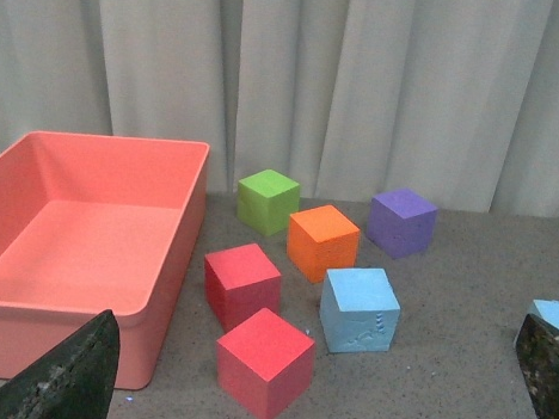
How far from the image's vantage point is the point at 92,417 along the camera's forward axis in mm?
84

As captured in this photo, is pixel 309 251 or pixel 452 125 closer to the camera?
pixel 309 251

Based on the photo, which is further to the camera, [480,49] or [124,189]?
[124,189]

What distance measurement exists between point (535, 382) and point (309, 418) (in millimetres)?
330

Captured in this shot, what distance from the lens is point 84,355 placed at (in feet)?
0.265

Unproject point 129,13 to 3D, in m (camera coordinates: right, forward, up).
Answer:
(-0.190, 0.615, 0.247)

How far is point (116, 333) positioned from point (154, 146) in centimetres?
55.7

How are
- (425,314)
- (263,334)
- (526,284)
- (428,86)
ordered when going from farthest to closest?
(428,86), (526,284), (425,314), (263,334)

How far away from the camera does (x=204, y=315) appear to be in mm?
490

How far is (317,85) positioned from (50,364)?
2.047 ft

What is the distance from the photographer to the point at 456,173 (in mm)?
689

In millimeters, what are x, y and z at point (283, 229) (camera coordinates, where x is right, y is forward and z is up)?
(5, 645, -28)

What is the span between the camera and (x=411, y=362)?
0.452 m

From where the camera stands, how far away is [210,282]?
18.95 inches

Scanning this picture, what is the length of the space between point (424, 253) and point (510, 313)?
13.0 cm

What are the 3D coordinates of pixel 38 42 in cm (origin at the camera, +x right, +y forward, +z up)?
(-31.4, 62.7, 21.7)

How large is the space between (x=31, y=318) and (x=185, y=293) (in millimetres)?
191

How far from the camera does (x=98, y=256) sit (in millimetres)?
565

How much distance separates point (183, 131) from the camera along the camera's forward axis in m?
0.690

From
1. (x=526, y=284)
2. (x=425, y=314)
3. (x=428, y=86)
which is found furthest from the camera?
(x=428, y=86)

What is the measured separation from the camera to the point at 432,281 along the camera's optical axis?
570 mm

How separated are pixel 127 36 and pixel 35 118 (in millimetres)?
185
